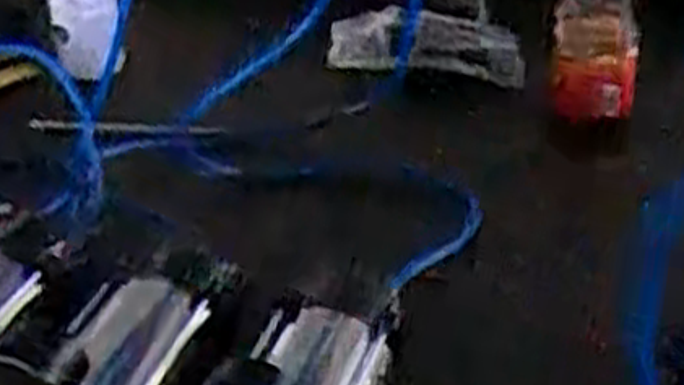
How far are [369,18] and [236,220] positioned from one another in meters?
0.255

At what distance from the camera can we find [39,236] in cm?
105.3

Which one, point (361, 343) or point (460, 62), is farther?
point (460, 62)

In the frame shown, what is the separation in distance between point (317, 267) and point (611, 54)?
1.149 feet

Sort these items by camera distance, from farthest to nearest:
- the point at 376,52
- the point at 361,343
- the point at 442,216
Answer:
the point at 376,52 → the point at 442,216 → the point at 361,343

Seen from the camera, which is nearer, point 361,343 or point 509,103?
point 361,343

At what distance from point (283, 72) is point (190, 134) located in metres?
0.109

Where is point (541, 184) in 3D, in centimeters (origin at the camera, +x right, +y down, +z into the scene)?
(18.8, -0.7, 115.0)

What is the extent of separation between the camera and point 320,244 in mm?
1188

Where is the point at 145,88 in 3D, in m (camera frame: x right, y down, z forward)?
(-0.224, -0.120, 1.452)

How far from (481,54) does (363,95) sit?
0.128m

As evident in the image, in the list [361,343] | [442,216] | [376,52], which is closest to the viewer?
[361,343]

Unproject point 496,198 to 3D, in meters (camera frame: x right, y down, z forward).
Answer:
(0.145, 0.006, 1.155)

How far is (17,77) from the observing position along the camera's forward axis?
1218 millimetres

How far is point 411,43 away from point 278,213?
8.82 inches

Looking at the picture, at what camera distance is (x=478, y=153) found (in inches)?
47.37

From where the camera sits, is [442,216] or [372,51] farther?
[372,51]

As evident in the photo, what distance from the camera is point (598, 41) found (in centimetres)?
117.7

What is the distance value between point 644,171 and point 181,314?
0.446m

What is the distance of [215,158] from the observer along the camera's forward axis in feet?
4.027

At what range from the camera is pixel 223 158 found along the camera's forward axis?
122.7 centimetres

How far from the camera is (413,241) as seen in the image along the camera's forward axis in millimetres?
1148

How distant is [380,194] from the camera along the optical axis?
3.855 ft
